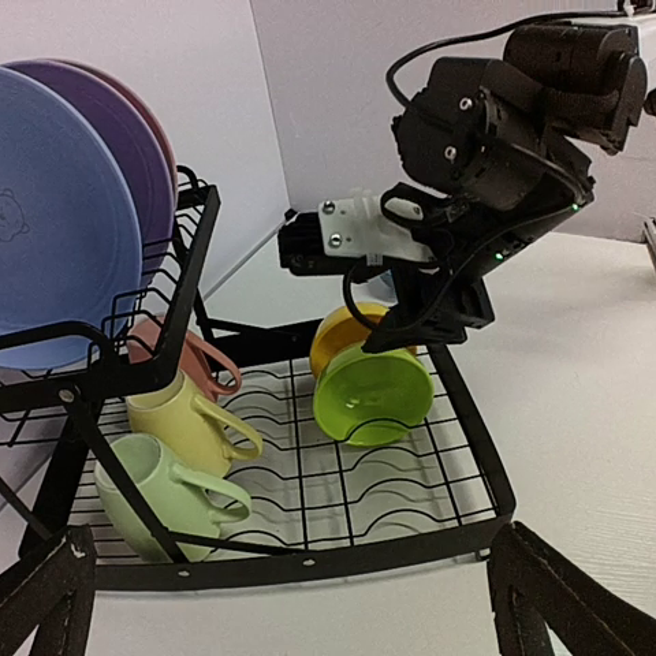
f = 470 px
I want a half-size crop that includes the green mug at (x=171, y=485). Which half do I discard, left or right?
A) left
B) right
B) right
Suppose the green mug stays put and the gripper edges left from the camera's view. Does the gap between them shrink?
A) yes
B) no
A) yes
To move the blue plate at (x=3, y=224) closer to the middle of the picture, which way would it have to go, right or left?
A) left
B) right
B) right
